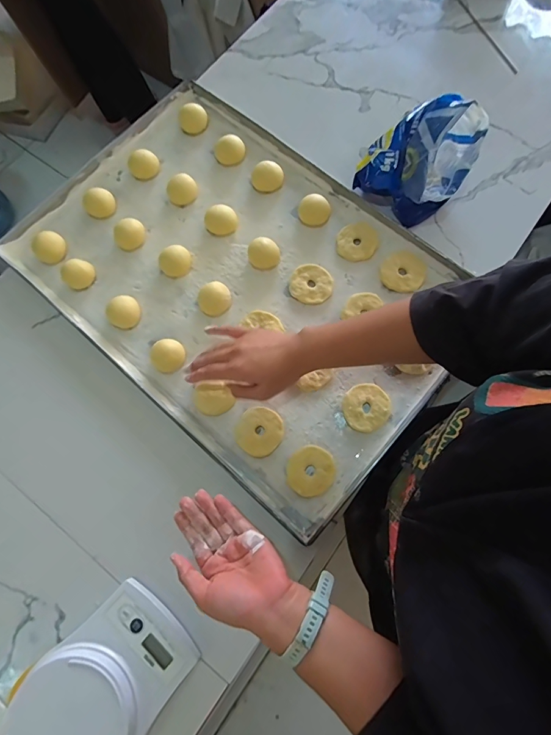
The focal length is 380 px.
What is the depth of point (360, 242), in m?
0.549
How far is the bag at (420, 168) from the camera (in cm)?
52.9
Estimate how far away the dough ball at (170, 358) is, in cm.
51.3
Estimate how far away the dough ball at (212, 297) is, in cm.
53.3
